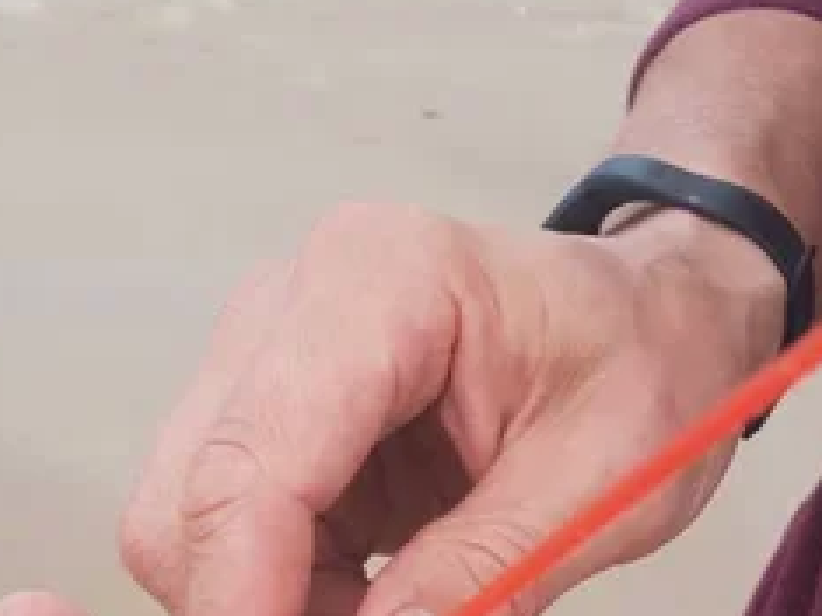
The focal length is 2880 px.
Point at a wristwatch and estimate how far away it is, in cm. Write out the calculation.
Position in the image: (711, 208)
Opposite edges: (589, 173), (813, 278)
Size in the image = √((813 − 589)² + (278 − 173)²) = 247 px
True size ≈ 6.3 cm
Distance = focal length × true size ÷ size in the image = 2880 × 6.3 ÷ 247 = 73.5 cm
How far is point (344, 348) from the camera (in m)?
0.655
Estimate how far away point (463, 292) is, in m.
0.663
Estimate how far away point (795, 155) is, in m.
0.755
